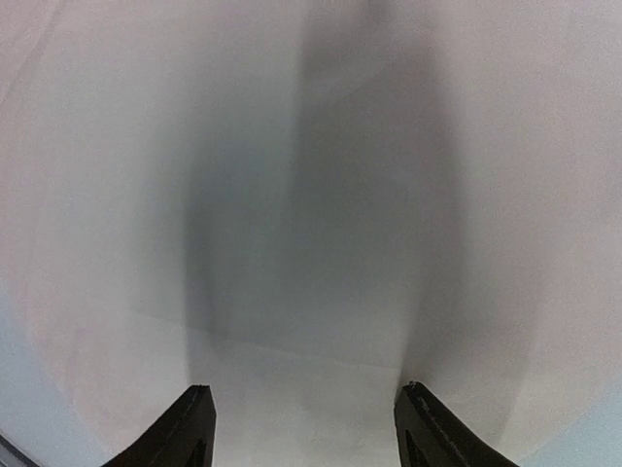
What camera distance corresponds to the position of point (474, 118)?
0.280ft

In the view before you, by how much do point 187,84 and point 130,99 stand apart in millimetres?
25

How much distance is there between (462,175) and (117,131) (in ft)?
0.39

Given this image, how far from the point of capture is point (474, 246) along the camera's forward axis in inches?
3.50

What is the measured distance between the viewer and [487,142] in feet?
0.28

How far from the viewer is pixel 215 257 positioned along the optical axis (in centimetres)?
10.3

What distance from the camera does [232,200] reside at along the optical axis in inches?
3.97

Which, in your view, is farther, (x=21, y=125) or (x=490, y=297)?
(x=21, y=125)

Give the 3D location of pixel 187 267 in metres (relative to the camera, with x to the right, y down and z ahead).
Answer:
(-0.039, 0.011, 0.106)

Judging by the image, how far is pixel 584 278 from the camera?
82 mm

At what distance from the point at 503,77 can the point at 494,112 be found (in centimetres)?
1.3

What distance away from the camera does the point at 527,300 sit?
0.09 m

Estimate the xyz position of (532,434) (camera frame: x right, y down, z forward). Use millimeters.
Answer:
(85, 74, 89)

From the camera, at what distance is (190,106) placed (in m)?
0.10

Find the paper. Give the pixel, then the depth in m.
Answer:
[311, 195], 0.096 m

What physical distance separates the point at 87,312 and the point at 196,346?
0.05m

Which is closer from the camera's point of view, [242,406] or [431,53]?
[431,53]
